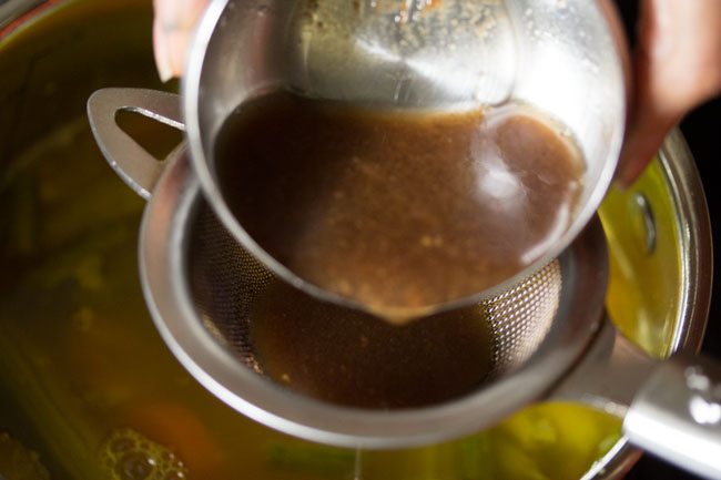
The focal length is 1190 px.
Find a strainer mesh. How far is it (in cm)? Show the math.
Position in the image: (250, 278)
Endpoints: (190, 278), (552, 322)
Size in the image = √((552 - 190)² + (322 - 278)²) = 365 px
True size ≈ 10.1 cm
Depth = focal length · true size / size in the image = 1190 · 10.1 / 365 = 32.9 cm
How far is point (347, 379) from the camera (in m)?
0.34
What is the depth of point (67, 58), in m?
0.38
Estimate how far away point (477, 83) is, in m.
0.31
